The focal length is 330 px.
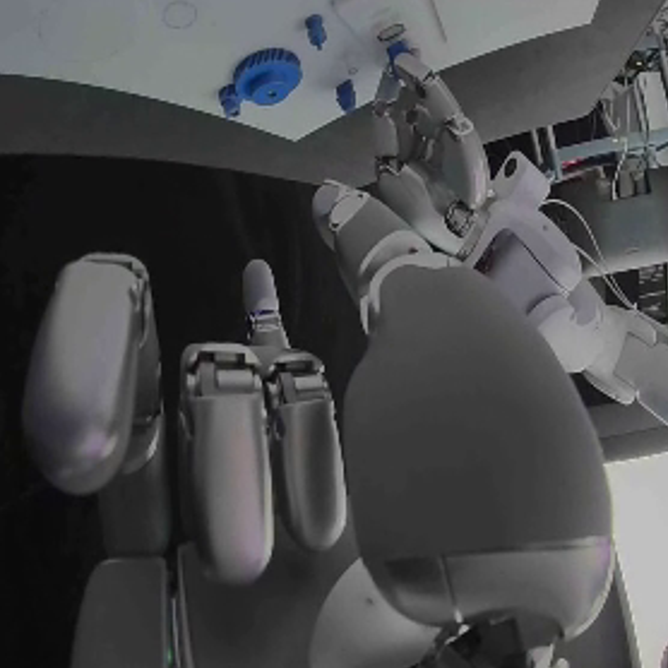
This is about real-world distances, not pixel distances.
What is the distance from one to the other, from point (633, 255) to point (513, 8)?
57.50 inches

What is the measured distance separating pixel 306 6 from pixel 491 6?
155 mm

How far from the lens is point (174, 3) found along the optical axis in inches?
5.70

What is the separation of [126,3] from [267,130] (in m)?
0.244

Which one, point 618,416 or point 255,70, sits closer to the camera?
point 255,70

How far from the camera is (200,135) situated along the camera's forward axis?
0.329 metres

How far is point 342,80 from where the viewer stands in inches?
11.58

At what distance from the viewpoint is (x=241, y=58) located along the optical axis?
22.1cm

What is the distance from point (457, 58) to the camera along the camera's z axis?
0.281 metres

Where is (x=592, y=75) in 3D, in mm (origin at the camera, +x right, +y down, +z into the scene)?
(384, -304, 323)

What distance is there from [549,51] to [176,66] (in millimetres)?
404

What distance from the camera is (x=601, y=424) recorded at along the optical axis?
2056 mm

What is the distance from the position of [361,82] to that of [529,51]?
0.682 ft

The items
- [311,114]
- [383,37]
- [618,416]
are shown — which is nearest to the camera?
[383,37]

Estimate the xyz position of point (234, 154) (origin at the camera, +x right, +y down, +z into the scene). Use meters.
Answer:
(-0.138, -0.196, 0.405)

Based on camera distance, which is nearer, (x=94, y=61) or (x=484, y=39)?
(x=94, y=61)

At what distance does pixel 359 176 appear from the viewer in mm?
677

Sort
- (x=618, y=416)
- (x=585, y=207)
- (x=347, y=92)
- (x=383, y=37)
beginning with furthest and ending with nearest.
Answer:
(x=618, y=416) > (x=585, y=207) > (x=347, y=92) > (x=383, y=37)

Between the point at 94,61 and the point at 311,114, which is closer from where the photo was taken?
the point at 94,61

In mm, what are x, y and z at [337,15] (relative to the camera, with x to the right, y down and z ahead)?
(2, -188, 192)

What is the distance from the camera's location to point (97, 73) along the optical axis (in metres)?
0.168

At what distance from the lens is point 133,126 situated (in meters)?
0.257

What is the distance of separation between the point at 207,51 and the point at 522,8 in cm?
26.8
